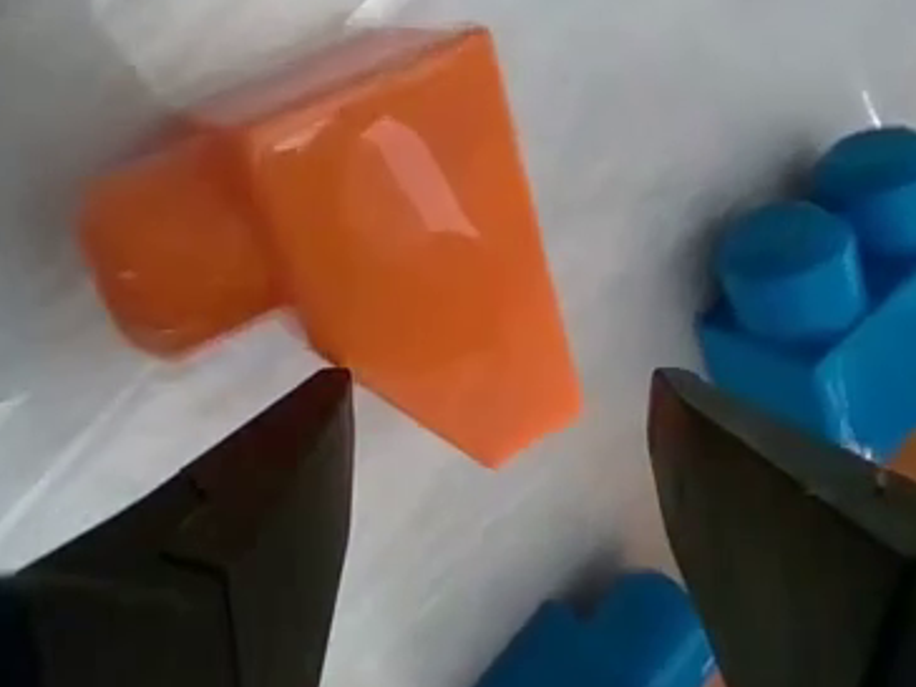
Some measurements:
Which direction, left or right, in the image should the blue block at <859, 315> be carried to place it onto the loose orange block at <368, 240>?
Left.
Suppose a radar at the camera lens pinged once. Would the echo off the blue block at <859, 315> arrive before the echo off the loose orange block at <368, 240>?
No.
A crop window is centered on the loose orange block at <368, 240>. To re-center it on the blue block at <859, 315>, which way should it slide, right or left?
Right.
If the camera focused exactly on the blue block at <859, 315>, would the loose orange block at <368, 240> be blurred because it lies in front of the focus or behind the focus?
In front of the focus.
